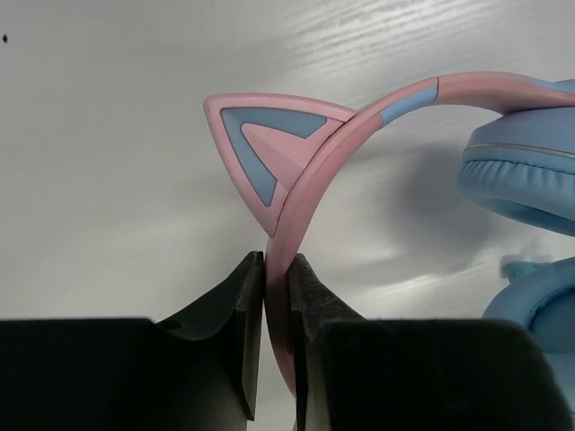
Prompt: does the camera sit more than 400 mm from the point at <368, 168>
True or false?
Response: false

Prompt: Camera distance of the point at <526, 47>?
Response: 208 mm

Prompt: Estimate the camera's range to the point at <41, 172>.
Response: 236 mm

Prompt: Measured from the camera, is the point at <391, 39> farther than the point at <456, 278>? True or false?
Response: false

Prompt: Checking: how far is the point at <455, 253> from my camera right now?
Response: 239 mm

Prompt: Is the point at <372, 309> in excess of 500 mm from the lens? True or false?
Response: false

